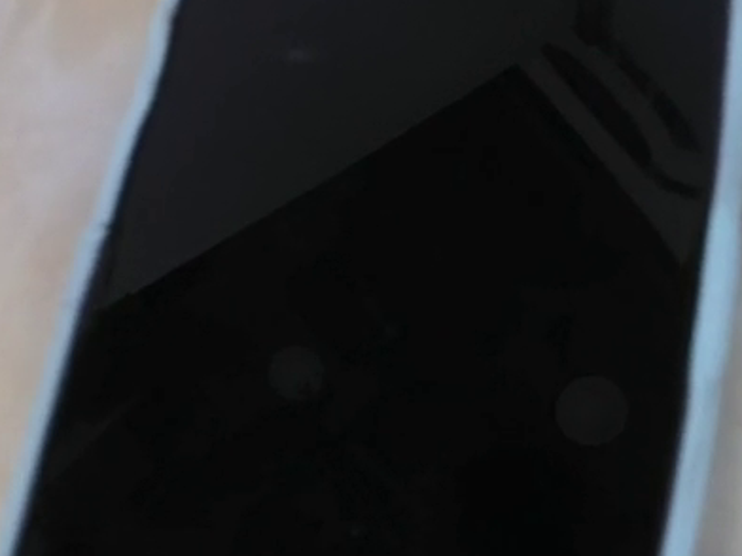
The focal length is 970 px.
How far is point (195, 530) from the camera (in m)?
0.104
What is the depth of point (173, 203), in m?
0.117
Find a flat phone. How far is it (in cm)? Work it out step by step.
Position in the image: (407, 299)
Opposite edges: (88, 235), (730, 332)
Apparent span = sqrt((730 - 88)^2 + (332 - 235)^2) = 649 px
Physical span: about 7.7 cm
Depth = focal length * physical span / apparent span = 970 * 7.7 / 649 = 11.5 cm
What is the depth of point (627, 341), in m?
0.098
